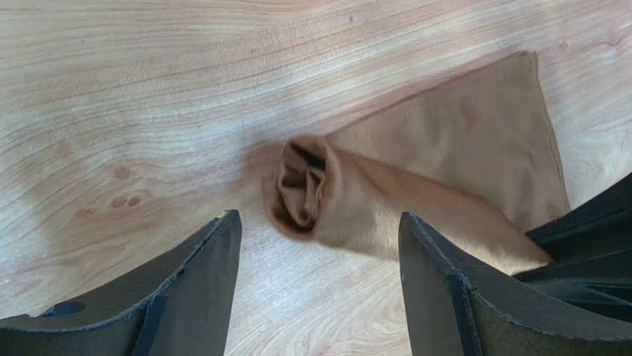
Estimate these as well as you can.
1. Exercise: find the lateral displacement from the fingertips to the cloth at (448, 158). Answer in meters.
0.069 m to the right
2. Suppose you drive the end effector forward by 0.2 m. Would you still come up short of the cloth? Return a boolean.
false
